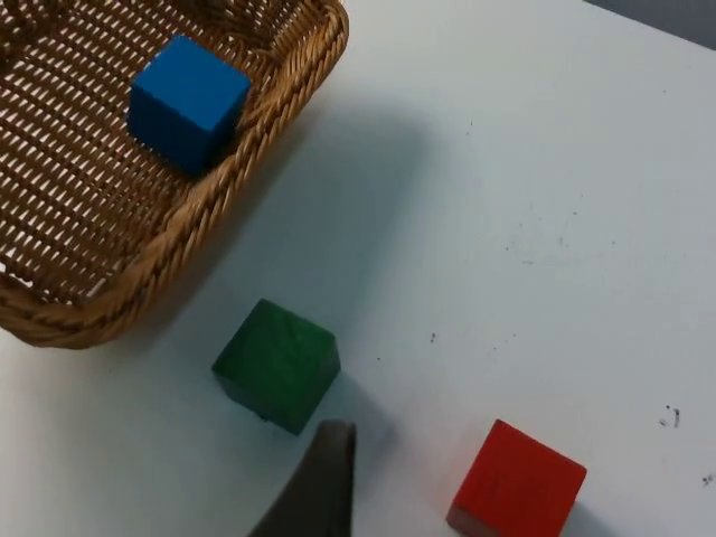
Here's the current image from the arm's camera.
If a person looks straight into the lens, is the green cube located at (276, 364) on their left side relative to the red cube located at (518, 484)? no
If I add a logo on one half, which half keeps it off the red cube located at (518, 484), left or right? left
